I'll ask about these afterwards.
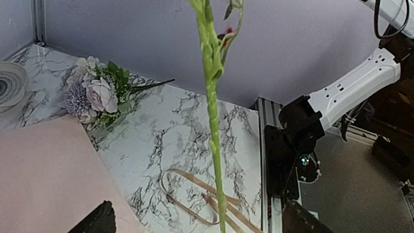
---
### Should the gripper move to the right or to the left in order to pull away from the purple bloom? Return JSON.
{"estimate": "right"}

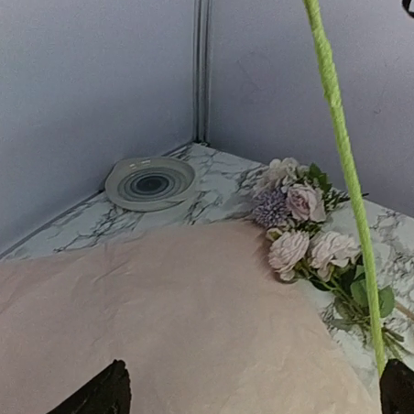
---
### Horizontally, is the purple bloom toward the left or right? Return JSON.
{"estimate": "right"}

